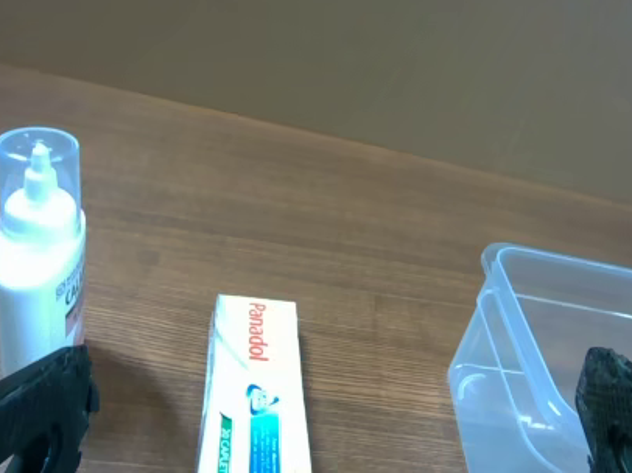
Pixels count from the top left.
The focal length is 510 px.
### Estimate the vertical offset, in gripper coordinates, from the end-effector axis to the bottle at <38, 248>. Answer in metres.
0.034 meters down.

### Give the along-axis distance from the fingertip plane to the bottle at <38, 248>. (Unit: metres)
0.098 meters.

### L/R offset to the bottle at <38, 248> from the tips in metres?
0.118 meters to the left.

